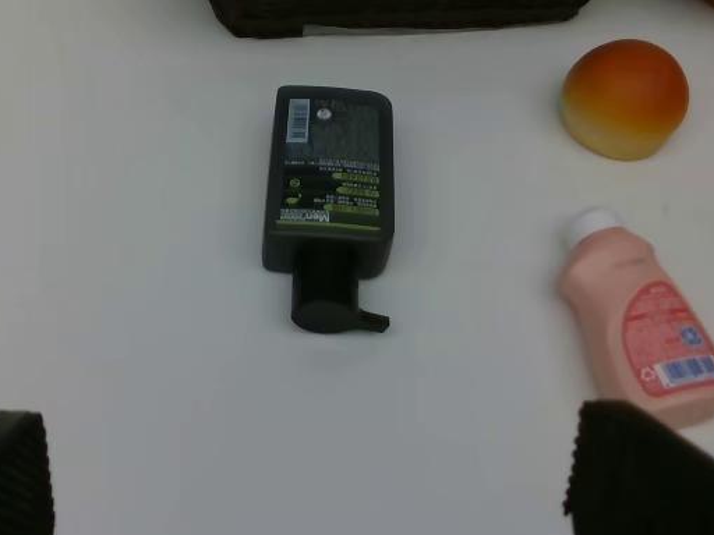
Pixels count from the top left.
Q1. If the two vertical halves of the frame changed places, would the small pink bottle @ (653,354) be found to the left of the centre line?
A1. yes

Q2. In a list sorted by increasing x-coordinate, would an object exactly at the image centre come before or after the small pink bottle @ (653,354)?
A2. before

